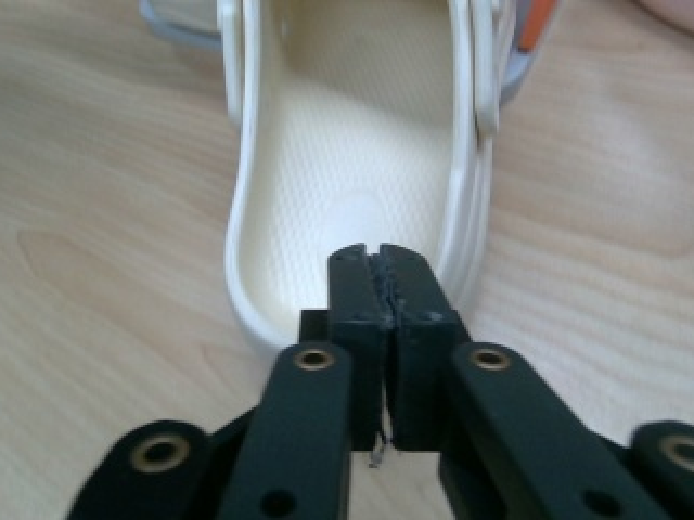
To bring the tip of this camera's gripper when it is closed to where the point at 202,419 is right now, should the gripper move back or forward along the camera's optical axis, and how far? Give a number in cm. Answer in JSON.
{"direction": "forward", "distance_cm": 6.4}

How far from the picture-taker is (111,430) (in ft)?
0.59

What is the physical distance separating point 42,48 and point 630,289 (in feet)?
1.22

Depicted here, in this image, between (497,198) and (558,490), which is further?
(497,198)

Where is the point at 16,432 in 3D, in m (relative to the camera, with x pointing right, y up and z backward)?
(-0.134, -0.070, -0.186)

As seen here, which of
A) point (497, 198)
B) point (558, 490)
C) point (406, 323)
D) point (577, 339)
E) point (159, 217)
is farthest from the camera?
point (159, 217)

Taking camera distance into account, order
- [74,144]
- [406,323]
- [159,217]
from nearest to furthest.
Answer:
[406,323]
[159,217]
[74,144]

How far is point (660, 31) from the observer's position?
0.758 ft

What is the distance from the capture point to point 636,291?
174 millimetres

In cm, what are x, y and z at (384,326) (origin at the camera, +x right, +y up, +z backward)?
(0.6, -1.1, -8.1)

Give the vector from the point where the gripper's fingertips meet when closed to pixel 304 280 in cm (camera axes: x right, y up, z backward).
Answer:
(-2.0, -0.1, -4.8)

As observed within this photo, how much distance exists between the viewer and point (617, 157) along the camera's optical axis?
202mm

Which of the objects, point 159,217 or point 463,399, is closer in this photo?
point 463,399

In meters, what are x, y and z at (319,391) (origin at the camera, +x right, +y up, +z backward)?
(-0.004, -0.018, -0.065)

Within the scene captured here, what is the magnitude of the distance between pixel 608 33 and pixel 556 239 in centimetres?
12.4

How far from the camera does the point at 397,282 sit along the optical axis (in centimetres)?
9.0

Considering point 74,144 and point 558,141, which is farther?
point 74,144

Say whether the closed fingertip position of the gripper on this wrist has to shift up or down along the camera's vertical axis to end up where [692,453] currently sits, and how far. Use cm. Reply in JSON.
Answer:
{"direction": "down", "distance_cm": 1.7}

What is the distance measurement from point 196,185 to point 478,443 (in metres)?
0.20

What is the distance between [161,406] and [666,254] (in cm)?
20.1

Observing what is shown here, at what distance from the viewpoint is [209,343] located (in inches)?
7.51

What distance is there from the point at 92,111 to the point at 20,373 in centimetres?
15.5

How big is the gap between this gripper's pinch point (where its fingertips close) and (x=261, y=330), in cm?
4.2

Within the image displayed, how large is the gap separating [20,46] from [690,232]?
1.325ft

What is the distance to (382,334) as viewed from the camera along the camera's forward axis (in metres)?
0.08

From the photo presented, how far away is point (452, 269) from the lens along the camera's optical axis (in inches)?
5.10

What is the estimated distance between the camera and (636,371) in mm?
161
